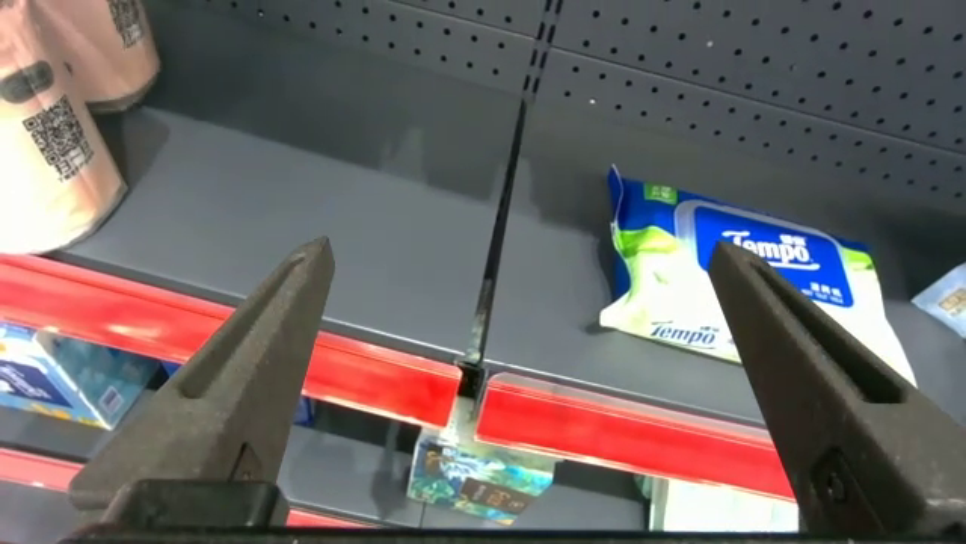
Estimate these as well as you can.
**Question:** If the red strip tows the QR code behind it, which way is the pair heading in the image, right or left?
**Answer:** right

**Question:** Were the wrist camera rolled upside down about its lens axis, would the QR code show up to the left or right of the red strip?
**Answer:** right

